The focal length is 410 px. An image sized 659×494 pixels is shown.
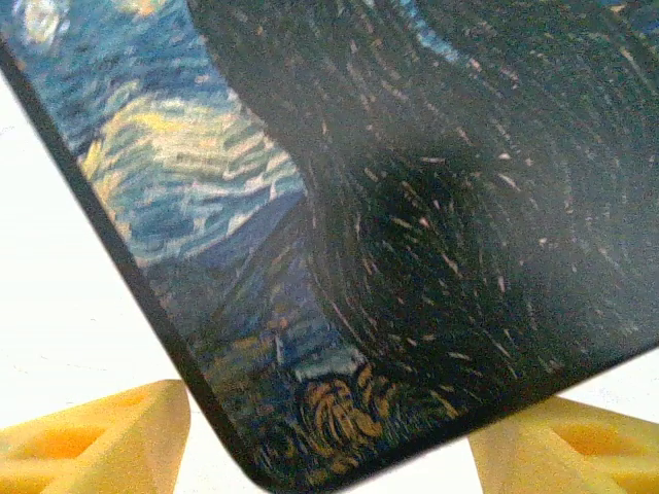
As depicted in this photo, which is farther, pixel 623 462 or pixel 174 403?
pixel 174 403

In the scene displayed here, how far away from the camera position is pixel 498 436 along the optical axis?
0.077 metres

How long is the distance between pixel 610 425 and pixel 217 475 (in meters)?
0.157

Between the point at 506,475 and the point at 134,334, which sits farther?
the point at 134,334

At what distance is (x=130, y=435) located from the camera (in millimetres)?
67

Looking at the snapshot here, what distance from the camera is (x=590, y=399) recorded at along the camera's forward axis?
0.145 m

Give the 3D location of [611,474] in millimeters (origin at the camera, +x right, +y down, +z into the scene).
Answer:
(41, 32, 57)

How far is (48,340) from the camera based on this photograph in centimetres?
18.1

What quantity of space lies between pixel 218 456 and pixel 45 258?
0.379ft

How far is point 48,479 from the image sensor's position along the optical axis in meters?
0.056

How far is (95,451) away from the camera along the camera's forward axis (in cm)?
6.2

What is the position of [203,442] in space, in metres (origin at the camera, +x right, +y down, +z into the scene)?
(-0.052, 0.083, 0.173)

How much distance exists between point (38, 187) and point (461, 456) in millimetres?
209

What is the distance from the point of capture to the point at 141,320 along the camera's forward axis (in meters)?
0.172

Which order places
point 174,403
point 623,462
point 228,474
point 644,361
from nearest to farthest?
1. point 623,462
2. point 174,403
3. point 644,361
4. point 228,474

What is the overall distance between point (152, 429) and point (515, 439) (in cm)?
6.6

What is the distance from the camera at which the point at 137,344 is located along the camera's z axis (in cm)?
17.4

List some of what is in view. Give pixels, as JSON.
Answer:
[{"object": "swirling night sky", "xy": [340, 206]}]
